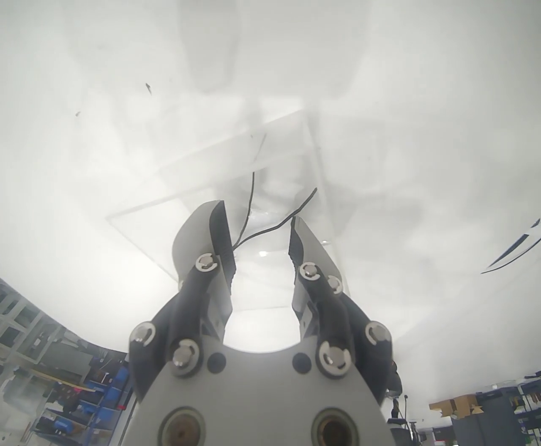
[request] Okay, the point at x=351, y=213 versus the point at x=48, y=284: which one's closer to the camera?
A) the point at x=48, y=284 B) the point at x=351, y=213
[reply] B)
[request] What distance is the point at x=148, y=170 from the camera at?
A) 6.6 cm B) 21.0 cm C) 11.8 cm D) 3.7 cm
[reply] C)
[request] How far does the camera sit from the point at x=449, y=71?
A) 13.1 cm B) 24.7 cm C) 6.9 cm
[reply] C)
